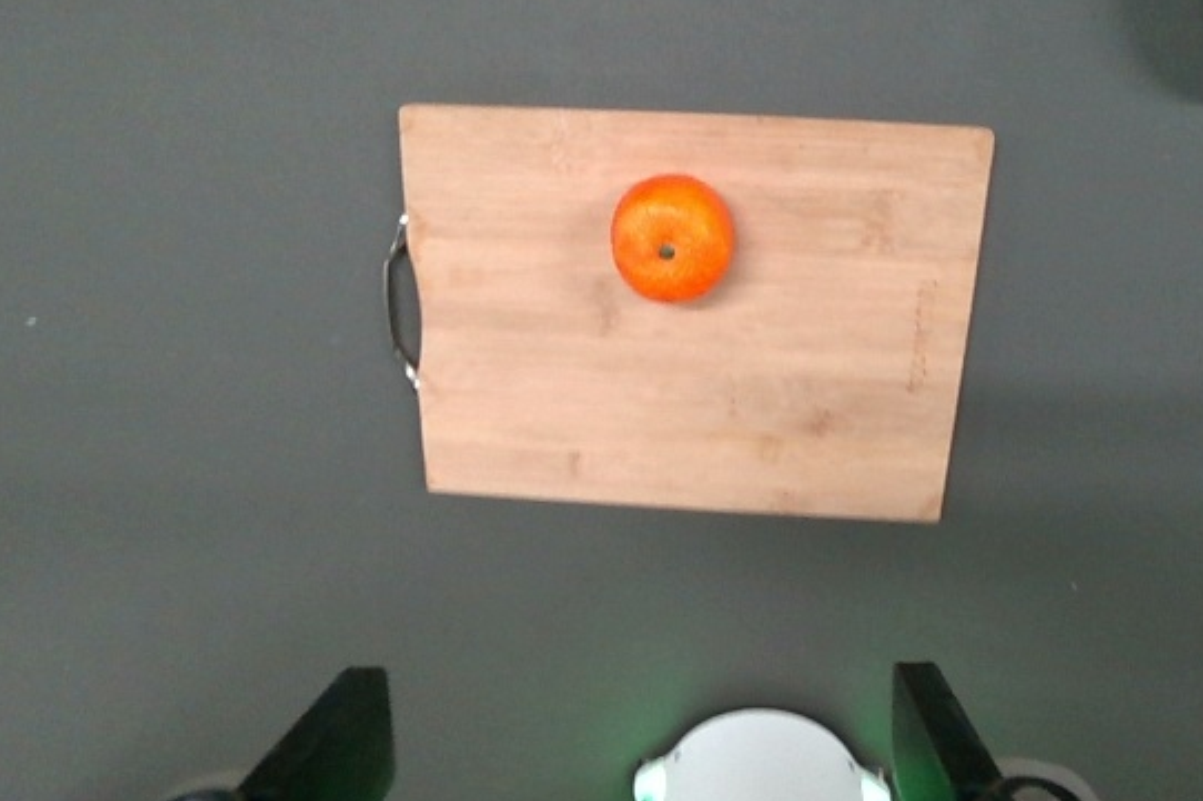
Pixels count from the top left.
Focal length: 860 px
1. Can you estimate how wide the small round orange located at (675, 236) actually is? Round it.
Just about 6 cm.
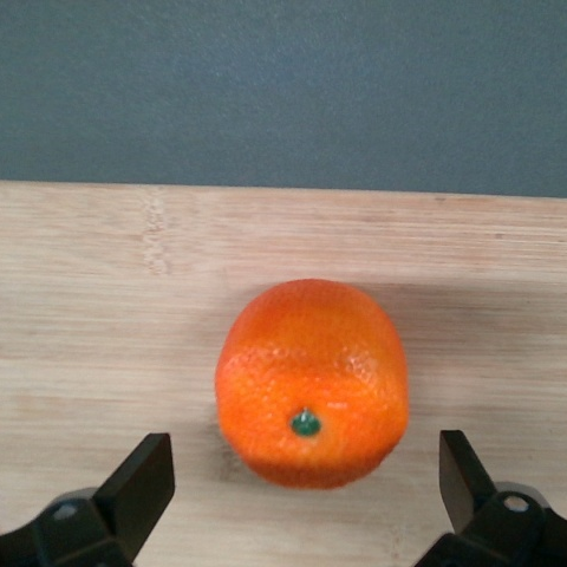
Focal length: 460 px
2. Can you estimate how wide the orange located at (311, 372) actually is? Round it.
Just about 6 cm.
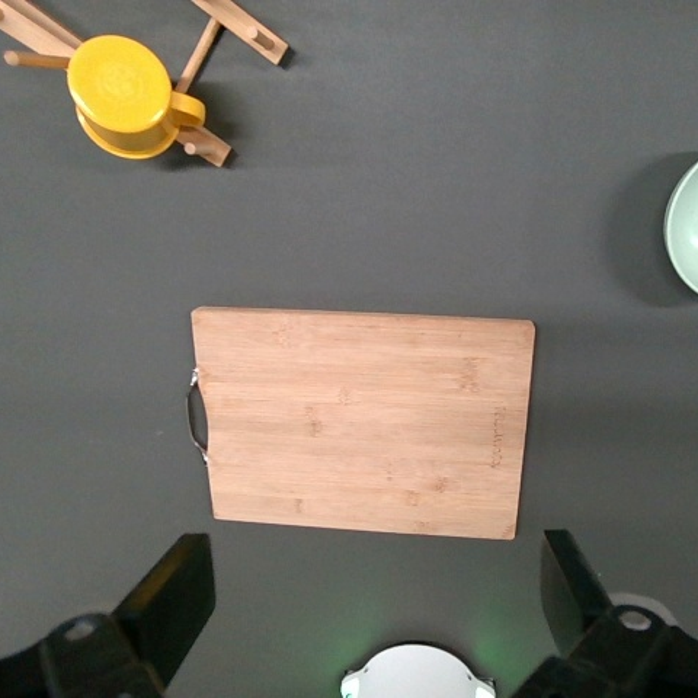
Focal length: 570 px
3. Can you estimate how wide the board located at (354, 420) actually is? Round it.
Just about 33 cm.
